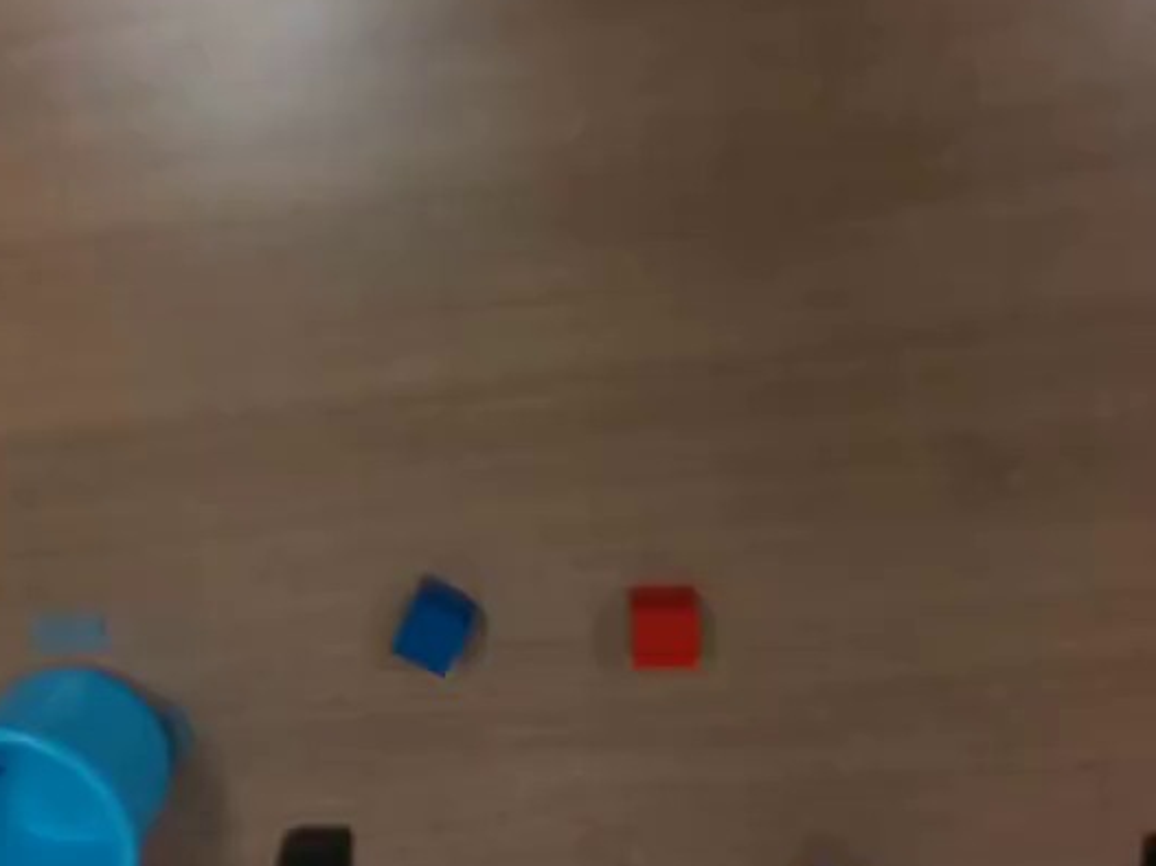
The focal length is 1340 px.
Operator: Work out how far the red cube @ [661, 628] is from the camera's viewpoint. Tell me briefly.
Robot: Somewhere near 21 in.
Operator: What's the grasp width for the red cube @ [661, 628]? Answer in a sentence.
Robot: That'd be about 1 in.
Operator: narrower than 0.64 in, the blue cube @ [433, 623]? Answer yes or no.
Robot: No.
Operator: How far is the blue cup from where the picture was taken? Tell me briefly.
Robot: Roughly 23 in from the viewpoint.
Operator: What's the camera depth reading for the blue cube @ [433, 623]? Answer in a sentence.
Robot: The depth is 21 in.
